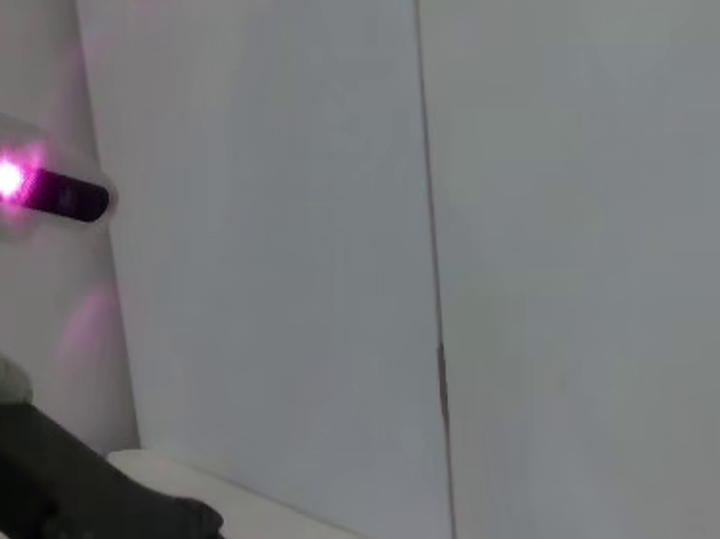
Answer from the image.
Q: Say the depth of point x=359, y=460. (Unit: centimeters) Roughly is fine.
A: 81 centimeters
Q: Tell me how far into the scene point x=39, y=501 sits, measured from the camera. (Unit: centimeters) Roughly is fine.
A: 47 centimeters
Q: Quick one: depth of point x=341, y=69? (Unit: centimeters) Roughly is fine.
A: 75 centimeters
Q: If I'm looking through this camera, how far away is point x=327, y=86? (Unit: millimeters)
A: 762 millimeters
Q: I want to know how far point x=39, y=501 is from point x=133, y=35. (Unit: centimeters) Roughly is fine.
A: 54 centimeters
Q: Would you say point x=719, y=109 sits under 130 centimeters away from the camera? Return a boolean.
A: True
